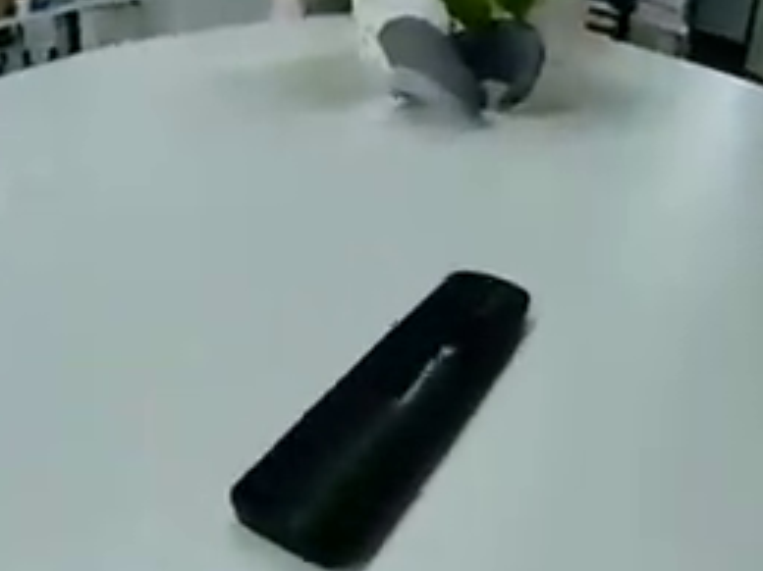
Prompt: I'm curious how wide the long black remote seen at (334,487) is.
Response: 4.0 cm

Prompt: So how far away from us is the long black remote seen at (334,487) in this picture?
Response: 16.4 cm

